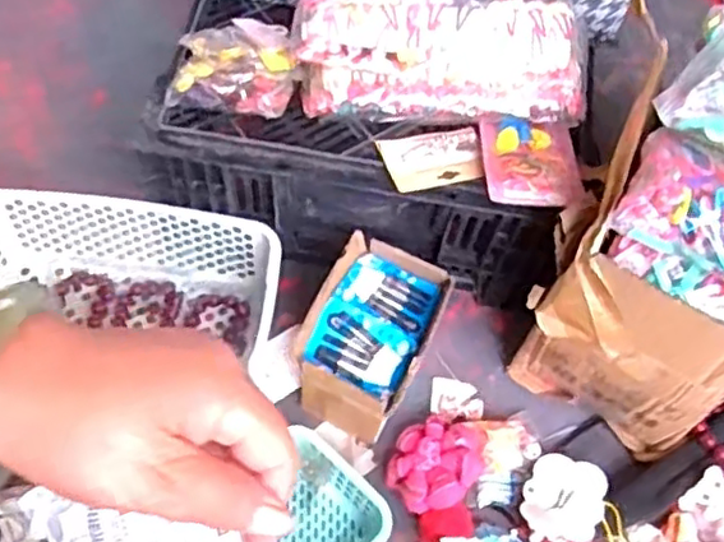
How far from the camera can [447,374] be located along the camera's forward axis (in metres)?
0.77

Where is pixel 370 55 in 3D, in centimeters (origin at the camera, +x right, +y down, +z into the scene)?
(0.7, -17.0, 62.5)

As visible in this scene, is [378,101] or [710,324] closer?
[710,324]

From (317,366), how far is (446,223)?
173 mm

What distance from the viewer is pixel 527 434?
73.5cm

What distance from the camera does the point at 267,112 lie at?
64.4cm

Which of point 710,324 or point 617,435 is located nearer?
point 710,324

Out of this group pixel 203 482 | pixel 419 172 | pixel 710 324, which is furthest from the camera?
pixel 419 172

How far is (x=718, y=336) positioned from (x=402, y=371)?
250 millimetres

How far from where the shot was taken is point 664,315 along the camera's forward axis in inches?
21.49

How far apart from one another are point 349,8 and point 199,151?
0.555 feet

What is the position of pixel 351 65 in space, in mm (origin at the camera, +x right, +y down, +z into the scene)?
(-8, -161, 622)

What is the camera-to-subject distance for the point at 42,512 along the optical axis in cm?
57.0

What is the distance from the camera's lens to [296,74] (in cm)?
67.8

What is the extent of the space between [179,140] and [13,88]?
14.06 inches

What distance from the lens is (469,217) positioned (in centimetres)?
69.8

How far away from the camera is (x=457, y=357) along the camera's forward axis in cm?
77.3

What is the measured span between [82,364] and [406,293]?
1.530 feet

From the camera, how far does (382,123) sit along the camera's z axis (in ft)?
2.20

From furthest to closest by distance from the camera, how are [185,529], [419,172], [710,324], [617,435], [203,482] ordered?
1. [617,435]
2. [419,172]
3. [185,529]
4. [710,324]
5. [203,482]

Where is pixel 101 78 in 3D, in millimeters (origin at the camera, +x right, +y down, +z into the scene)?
(-318, -235, 974)

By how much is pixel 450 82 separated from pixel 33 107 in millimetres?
526

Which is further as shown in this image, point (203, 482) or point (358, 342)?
point (358, 342)
